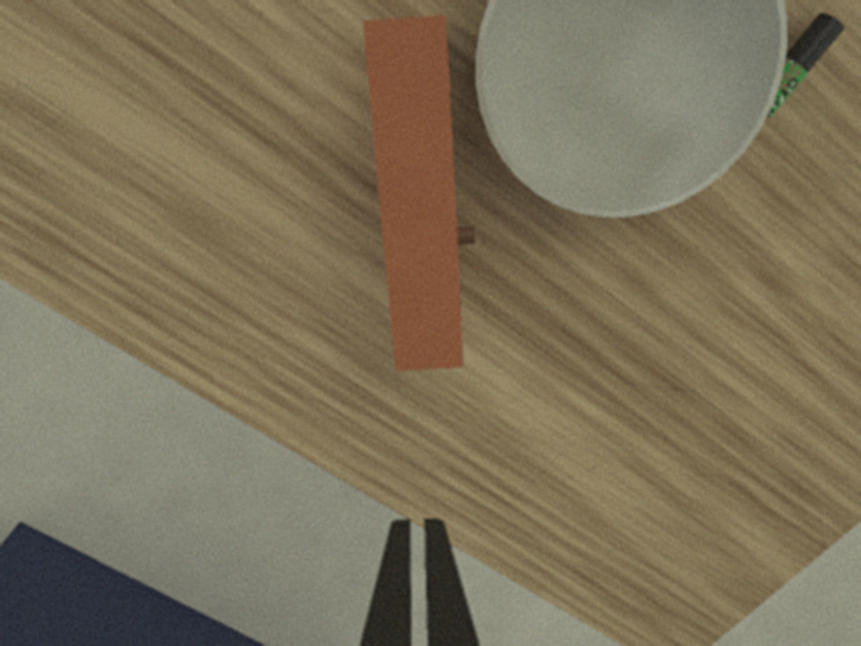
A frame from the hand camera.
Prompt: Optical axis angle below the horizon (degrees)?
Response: 67°

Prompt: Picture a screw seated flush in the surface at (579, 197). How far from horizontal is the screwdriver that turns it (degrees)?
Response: 20°

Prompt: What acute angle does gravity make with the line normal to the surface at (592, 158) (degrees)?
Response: 43°

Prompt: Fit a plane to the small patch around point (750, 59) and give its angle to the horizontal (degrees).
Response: 64°

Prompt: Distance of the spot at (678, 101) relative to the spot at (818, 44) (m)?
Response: 0.067 m

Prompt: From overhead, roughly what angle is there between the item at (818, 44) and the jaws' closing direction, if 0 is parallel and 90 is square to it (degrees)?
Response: 56°

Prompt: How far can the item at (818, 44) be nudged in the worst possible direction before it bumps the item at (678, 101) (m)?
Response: 0.021 m

